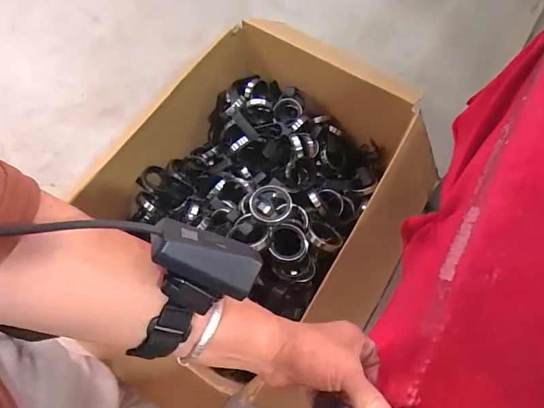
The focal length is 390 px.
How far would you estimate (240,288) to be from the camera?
0.822 feet

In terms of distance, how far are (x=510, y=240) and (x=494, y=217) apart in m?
0.024

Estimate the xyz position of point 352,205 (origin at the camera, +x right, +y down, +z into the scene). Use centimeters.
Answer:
(18.4, 0.2, 87.9)

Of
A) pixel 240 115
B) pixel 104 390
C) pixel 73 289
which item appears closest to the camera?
pixel 73 289

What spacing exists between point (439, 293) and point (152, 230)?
0.241m

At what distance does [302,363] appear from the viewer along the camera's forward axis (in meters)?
0.281

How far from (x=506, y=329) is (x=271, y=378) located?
0.195 m

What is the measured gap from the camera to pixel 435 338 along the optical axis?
31.2 cm

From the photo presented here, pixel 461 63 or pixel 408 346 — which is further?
pixel 461 63

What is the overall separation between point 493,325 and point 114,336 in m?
0.292

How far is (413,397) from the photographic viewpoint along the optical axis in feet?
0.966

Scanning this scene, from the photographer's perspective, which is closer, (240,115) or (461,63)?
(240,115)

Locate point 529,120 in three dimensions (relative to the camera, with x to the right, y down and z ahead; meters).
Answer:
(0.252, -0.082, 0.378)

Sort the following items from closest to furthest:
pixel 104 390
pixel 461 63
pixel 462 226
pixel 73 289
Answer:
pixel 73 289, pixel 462 226, pixel 104 390, pixel 461 63

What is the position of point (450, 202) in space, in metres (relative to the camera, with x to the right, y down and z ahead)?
(0.193, -0.001, 0.417)

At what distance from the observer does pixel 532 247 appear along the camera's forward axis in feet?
1.126

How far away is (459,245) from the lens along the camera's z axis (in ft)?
1.110

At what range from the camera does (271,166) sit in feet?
2.926

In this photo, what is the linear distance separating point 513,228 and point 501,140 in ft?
0.307

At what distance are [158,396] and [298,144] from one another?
582 millimetres

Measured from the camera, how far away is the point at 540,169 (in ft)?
1.194

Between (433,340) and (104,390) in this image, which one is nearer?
(433,340)

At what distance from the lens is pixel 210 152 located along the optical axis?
39.28 inches
